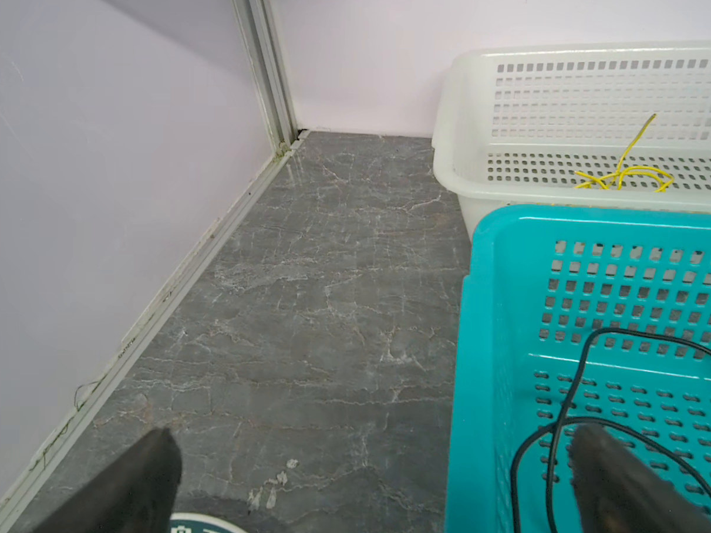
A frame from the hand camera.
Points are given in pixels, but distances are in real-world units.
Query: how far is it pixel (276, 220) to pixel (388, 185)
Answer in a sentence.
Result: I'd say 137 mm.
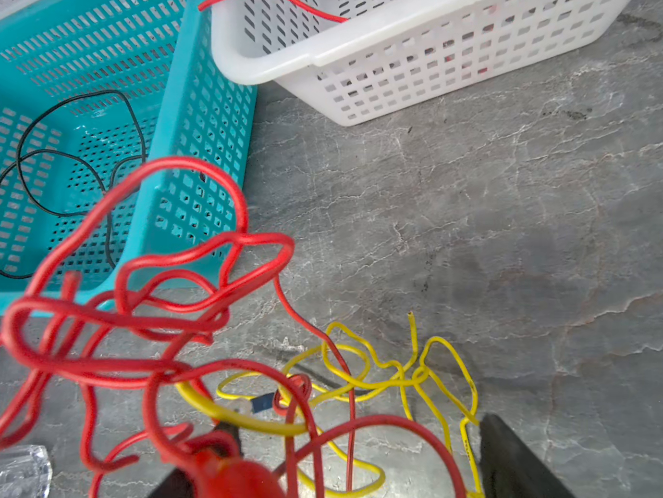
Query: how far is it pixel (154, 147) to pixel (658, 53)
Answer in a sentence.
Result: I'd say 306 mm.
